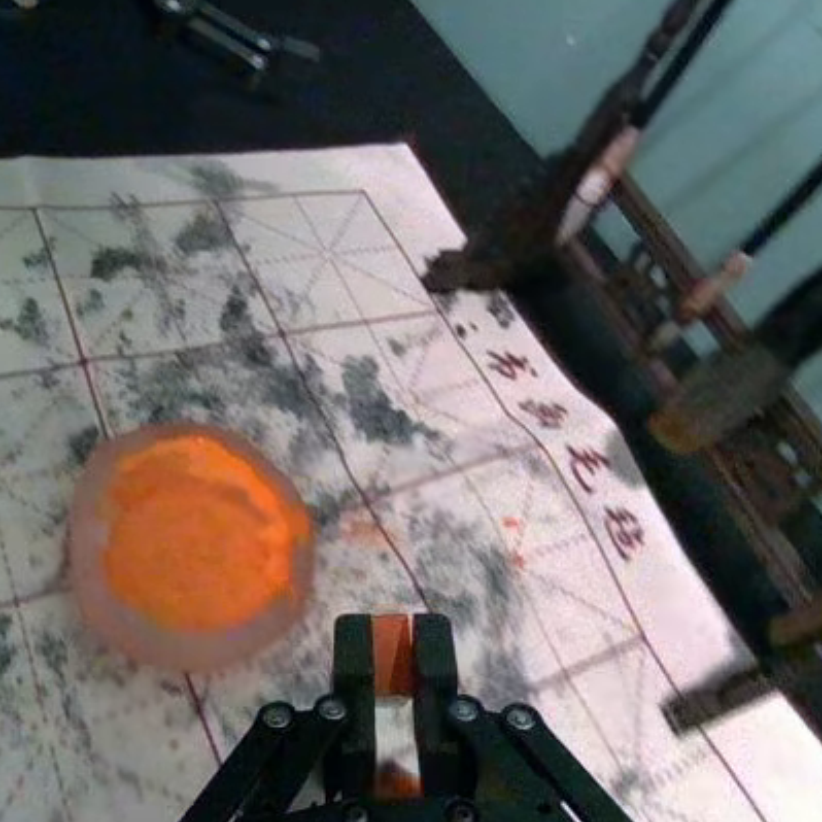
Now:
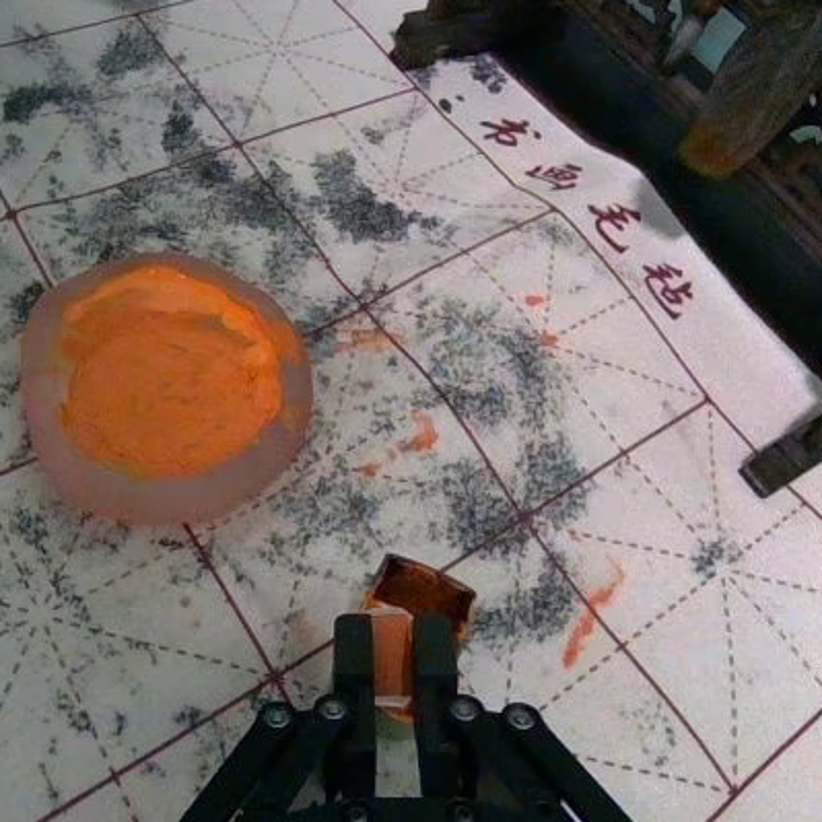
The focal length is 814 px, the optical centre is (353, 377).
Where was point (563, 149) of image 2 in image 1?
[553, 390]
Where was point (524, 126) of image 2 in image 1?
[523, 363]
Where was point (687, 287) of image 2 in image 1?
[639, 534]
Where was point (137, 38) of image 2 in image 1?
[212, 222]
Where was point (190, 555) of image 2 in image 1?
[186, 702]
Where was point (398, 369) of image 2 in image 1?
[388, 564]
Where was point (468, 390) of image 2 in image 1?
[444, 594]
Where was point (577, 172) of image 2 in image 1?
[563, 413]
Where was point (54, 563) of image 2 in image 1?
[68, 688]
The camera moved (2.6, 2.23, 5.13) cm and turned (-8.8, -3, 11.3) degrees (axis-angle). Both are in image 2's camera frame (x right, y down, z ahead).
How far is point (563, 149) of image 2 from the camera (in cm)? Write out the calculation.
In image 1: (553, 390)
Lens distortion: small
Corrected for the turn = (553, 390) rotated by (8.8, 3, -11.3) degrees = (588, 219)
Shift in y = 219 - 149 = 70 px
Pixels from centre = 219 - 377 = -158 px
Depth = (focal length * move down - pixels from centre * move ahead) / shift = (814 * 2.23 - (-158) * 5.13) / 70 = (1815.22 - (-810.54)) / 70 = 2625.76 / 70 = 37.5 cm
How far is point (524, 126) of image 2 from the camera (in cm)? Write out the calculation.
In image 1: (523, 363)
Lens distortion: small
Corrected for the turn = (523, 363) rotated by (8.8, 3, -11.3) degrees = (552, 198)
Shift in y = 198 - 126 = 72 px
Pixels from centre = 198 - 377 = -179 px
Depth = (focal length * move down - pixels from centre * move ahead) / shift = (814 * 2.23 - (-179) * 5.13) / 72 = (1815.22 - (-918.27)) / 72 = 2733.49 / 72 = 38.0 cm
